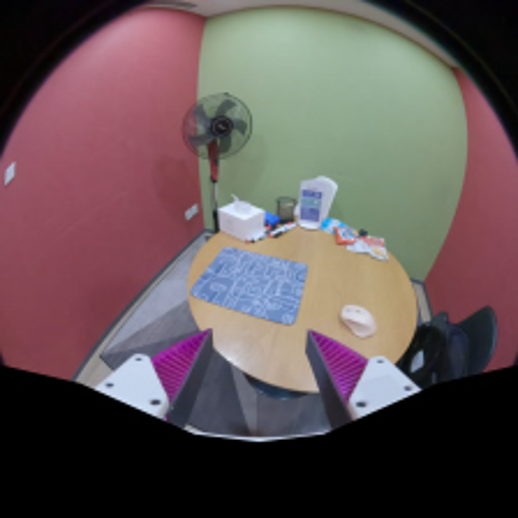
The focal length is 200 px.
How wide is the patterned mat at x=253, y=283, so I know how far to open the claw? No need to be exact. Write numbers in words.
twenty-nine centimetres
Would you say the fan at x=218, y=130 or the patterned mat at x=253, y=283 is farther from the camera?
the fan
